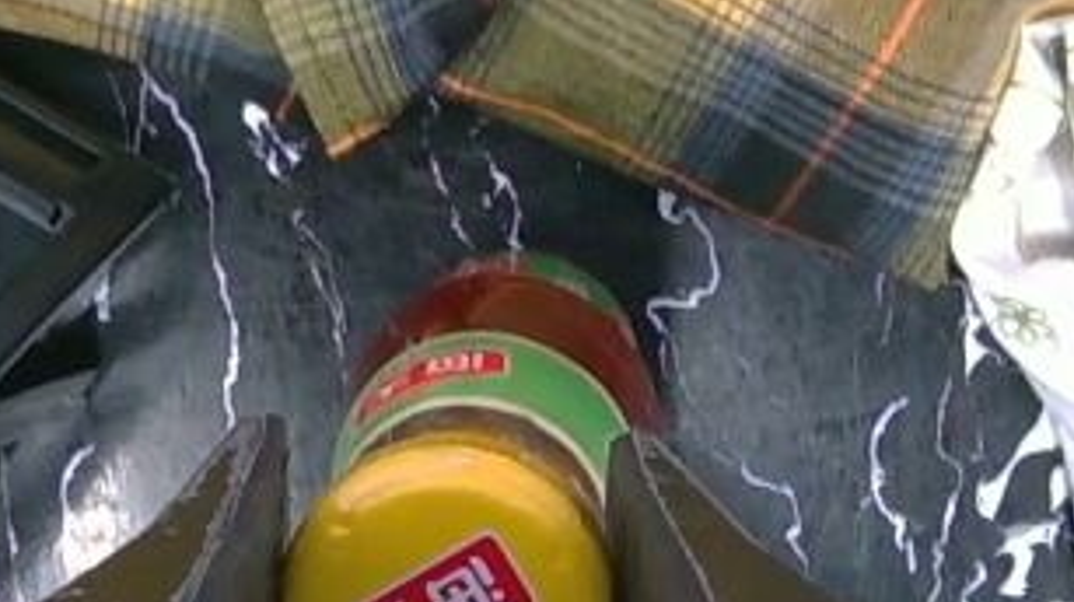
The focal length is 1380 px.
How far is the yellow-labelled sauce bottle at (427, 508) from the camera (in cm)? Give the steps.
True size ≈ 2.6 cm
Opposite edges: (330, 490), (605, 543)
Size in pixels = √((605 - 330)² + (543 - 490)²) = 280 px
Depth = focal length × true size / size in pixels = 1380 × 2.6 / 280 = 12.8 cm
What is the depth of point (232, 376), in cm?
32.2
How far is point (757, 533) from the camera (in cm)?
31.8
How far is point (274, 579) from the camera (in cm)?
10.6
